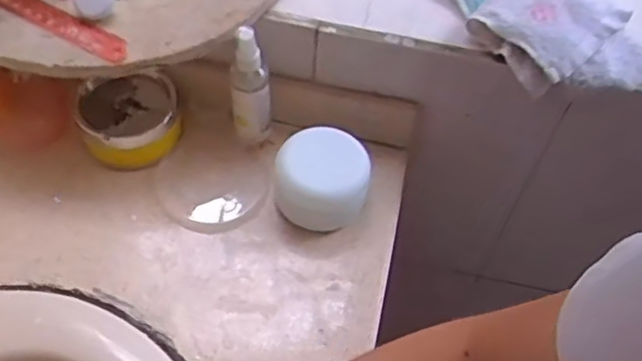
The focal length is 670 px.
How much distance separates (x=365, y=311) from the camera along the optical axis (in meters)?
0.612

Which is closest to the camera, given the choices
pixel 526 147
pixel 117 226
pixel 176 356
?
pixel 176 356

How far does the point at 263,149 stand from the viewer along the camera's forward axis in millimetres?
707

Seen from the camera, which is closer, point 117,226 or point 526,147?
point 117,226

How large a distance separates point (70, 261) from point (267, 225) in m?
0.186

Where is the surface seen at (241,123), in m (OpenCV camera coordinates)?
(-0.081, -0.059, 0.689)

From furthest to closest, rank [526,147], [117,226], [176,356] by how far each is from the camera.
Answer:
[526,147]
[117,226]
[176,356]

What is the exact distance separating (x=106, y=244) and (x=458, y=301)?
21.17 inches

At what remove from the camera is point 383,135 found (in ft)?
2.332

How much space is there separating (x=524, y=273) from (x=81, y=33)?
0.642 metres

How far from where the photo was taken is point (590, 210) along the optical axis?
800 mm

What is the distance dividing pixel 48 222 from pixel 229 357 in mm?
221

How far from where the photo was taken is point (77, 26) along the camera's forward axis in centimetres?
59.5

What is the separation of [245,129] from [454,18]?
0.237 m

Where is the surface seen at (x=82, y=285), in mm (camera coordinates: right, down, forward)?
(-218, 96, 614)

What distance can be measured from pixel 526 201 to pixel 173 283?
426 mm

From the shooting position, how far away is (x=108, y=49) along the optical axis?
581mm

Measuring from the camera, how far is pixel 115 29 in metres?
0.594

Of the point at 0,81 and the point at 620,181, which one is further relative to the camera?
the point at 620,181

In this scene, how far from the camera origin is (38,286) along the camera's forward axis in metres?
0.608

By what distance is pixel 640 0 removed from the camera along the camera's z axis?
2.156ft

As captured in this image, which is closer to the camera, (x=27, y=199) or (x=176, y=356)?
(x=176, y=356)

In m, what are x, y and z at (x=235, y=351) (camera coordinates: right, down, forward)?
(-0.074, 0.149, 0.586)
